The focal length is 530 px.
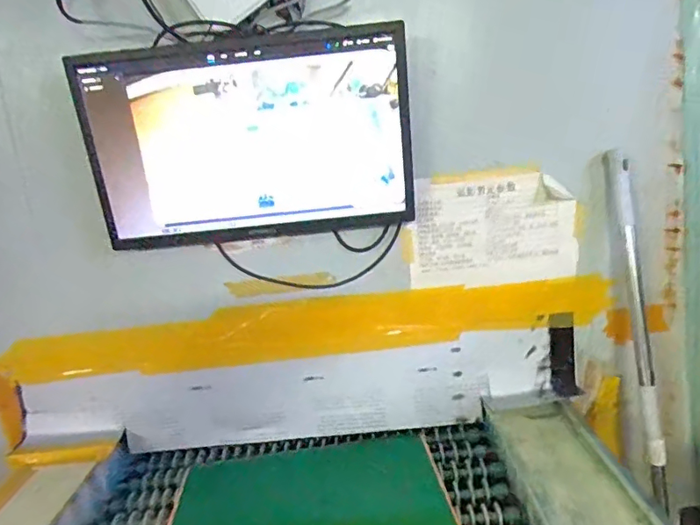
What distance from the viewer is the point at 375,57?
761 millimetres

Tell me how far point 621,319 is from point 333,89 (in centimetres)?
62.8

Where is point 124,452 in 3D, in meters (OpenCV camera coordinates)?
(-0.411, 0.346, 0.959)

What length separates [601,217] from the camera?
88.3 cm

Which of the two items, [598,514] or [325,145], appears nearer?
[598,514]

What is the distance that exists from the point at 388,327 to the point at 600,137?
0.485 meters

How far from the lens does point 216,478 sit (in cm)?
98.4

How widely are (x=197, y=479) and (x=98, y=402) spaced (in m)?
0.229

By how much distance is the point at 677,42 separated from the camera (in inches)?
32.22

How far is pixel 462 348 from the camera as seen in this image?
3.144 feet

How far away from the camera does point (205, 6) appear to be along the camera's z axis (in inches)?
29.35

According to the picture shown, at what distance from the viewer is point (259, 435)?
3.279 ft

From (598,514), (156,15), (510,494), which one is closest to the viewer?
(598,514)

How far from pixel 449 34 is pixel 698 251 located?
56.0 cm

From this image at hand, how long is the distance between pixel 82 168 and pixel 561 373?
0.958m

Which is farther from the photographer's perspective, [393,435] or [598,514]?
[393,435]

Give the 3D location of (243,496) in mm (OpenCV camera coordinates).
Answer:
(-198, 436, 981)

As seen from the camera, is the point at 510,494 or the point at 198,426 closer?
the point at 510,494

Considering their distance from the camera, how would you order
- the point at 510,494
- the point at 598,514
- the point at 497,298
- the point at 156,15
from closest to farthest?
the point at 598,514 < the point at 156,15 < the point at 510,494 < the point at 497,298

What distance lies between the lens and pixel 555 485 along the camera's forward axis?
71.5cm

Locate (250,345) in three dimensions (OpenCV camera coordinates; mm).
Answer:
(-183, 153, 972)

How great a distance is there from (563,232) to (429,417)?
16.15 inches

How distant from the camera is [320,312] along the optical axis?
95.3 cm
